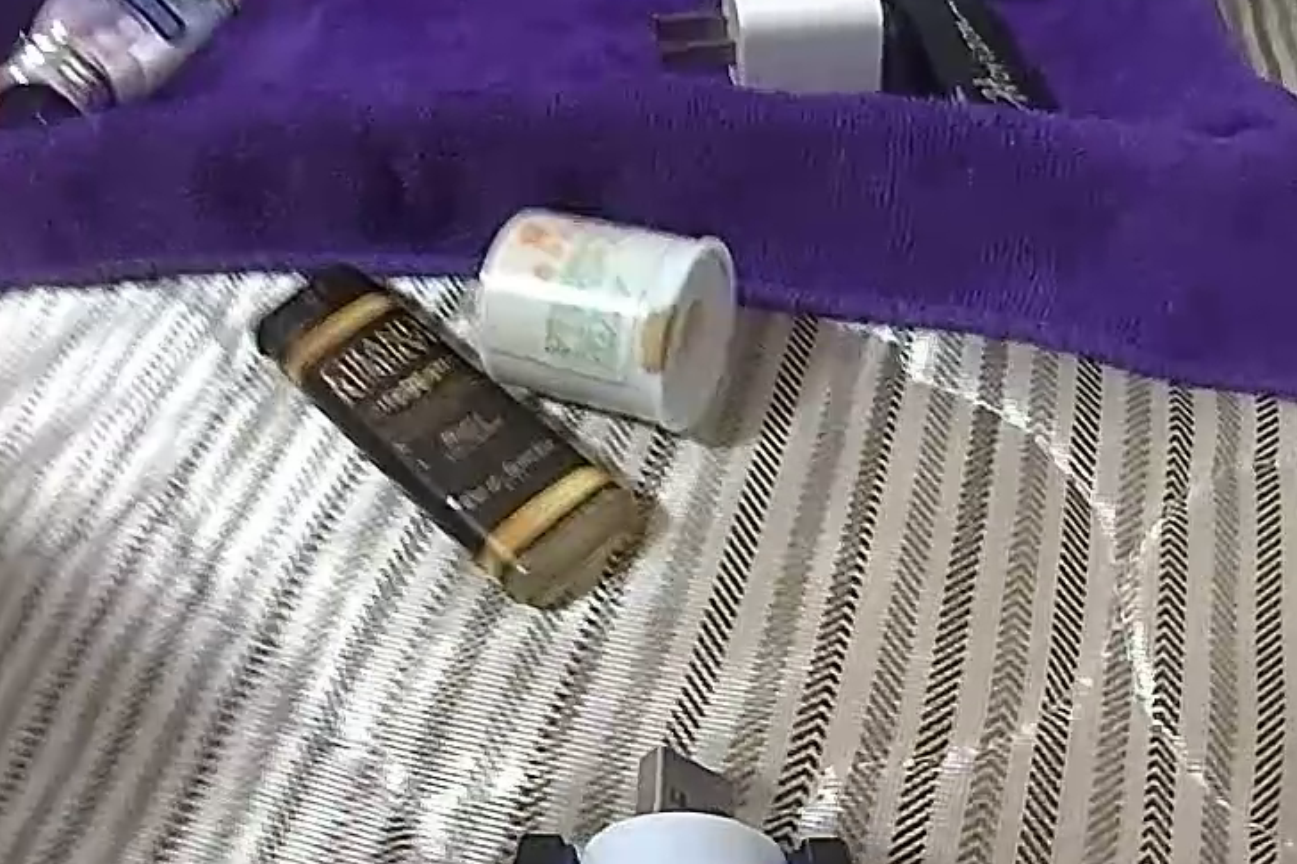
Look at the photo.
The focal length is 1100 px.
Along the camera's axes, how far is it from the white bottle at x=606, y=316 to the black-and-gold tube at x=465, y=437 in each of left/right, up/down and forward/back? I need it in m.
=> left 0.021 m, down 0.016 m, forward 0.009 m
To get the purple towel at x=480, y=163 to the black-and-gold tube, which way does it have to go in the frame: down or up?
=> down
Hey, quick question: would the black-and-gold tube be too wide for the gripper if the fingers open to 0.05 m?
=> no
